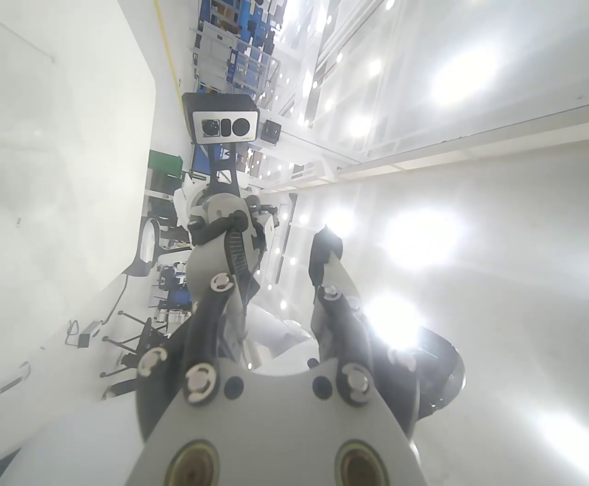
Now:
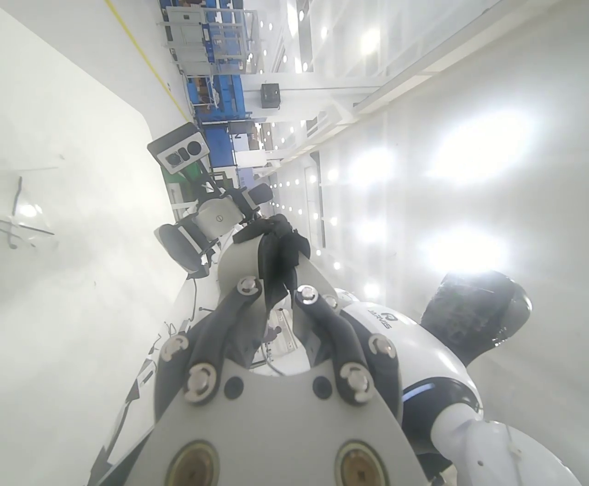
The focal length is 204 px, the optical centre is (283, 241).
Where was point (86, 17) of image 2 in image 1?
out of view
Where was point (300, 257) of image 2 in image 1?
moved
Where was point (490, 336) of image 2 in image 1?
[430, 402]
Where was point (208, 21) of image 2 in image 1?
[238, 49]
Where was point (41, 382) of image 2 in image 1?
out of view
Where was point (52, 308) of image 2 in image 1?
out of view
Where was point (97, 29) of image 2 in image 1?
[129, 0]
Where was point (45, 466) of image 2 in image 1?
out of view
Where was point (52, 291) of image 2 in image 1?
out of view
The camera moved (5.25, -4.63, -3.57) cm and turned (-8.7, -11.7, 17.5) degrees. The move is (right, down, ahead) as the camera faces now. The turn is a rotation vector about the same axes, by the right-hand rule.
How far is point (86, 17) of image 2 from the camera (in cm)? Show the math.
In image 1: out of view, so can't triangulate
Depth ≈ 158.9 cm
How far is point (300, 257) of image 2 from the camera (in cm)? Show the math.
In image 1: it moved, so can't triangulate
Depth ≈ 12.4 cm
